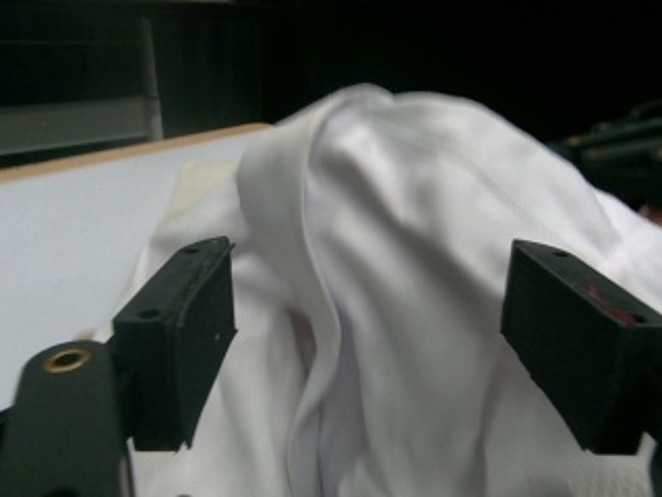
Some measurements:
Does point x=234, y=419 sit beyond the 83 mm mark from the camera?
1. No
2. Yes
2. Yes
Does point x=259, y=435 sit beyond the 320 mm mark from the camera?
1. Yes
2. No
2. No
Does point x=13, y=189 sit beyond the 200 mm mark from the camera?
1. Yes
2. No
1. Yes
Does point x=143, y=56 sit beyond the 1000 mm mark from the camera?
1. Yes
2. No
1. Yes
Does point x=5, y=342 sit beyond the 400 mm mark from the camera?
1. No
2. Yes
1. No
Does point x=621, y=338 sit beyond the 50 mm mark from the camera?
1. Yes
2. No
1. Yes
